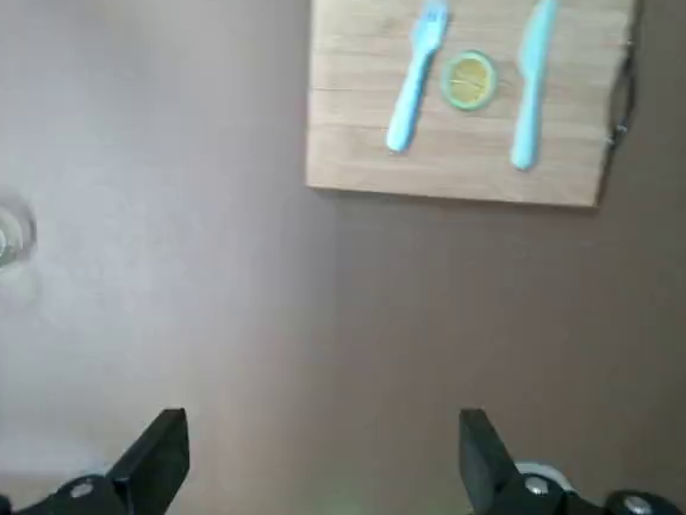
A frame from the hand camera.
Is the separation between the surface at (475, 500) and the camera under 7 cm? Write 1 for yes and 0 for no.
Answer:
0
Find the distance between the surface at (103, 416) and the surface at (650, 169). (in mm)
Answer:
about 787 mm
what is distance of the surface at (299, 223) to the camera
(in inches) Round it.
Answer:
about 22 in
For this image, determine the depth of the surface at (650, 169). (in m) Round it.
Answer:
about 0.51 m
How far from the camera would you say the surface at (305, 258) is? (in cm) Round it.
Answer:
about 58 cm
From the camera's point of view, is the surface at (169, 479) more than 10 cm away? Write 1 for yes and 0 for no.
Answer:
1
